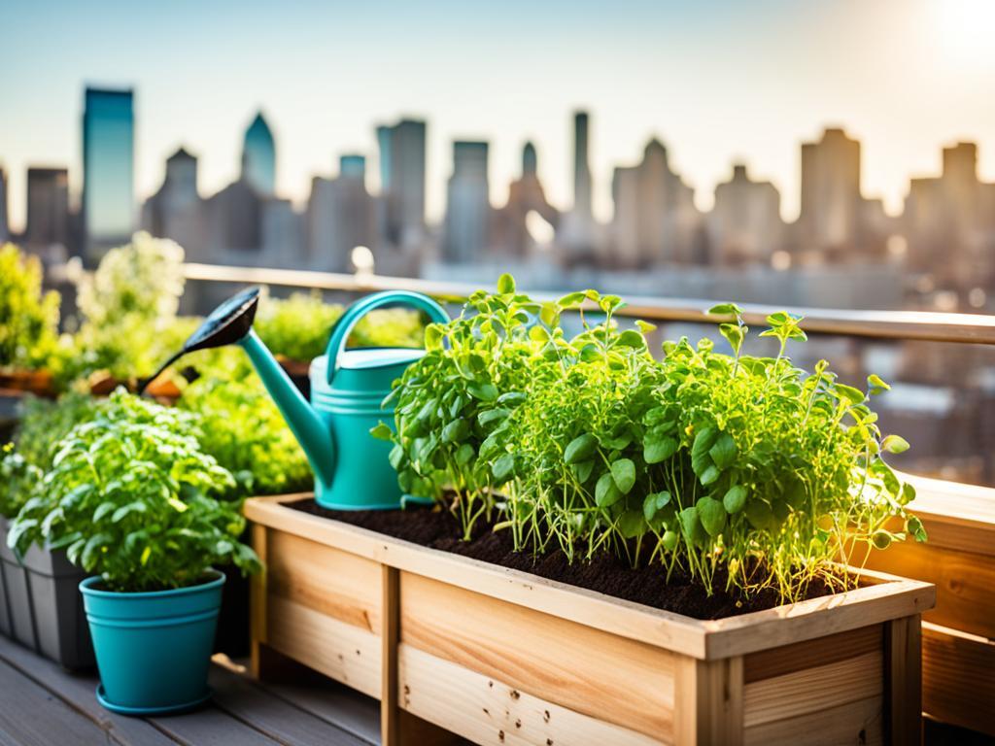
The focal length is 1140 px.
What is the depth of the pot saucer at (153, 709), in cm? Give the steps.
Edges: (95, 697), (209, 701)
Physical size ≈ 22.3 cm
Apparent size = √((209 − 95)² + (701 − 697)²) = 114 px
Distance = focal length × physical size / apparent size = 1140 × 22.3 / 114 = 223.0 cm
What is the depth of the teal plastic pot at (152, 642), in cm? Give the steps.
Edges: (79, 586), (224, 586)
Physical size ≈ 28.0 cm
Apparent size = 224 − 79 = 145 px
Distance = focal length × physical size / apparent size = 1140 × 28.0 / 145 = 220.1 cm
